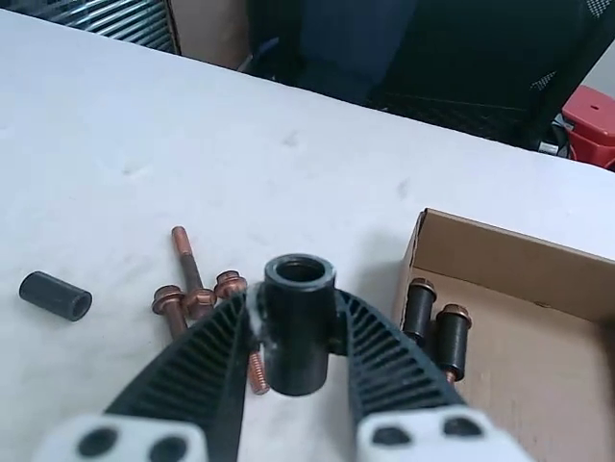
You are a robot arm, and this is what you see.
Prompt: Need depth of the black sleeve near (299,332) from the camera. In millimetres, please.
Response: The black sleeve near (299,332) appears at a camera distance of 114 millimetres.

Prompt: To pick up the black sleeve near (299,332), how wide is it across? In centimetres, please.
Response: The black sleeve near (299,332) is approximately 2.4 centimetres in width.

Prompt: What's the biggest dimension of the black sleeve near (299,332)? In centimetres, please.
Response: The estimate for the length of the black sleeve near (299,332) is 4.0 centimetres.

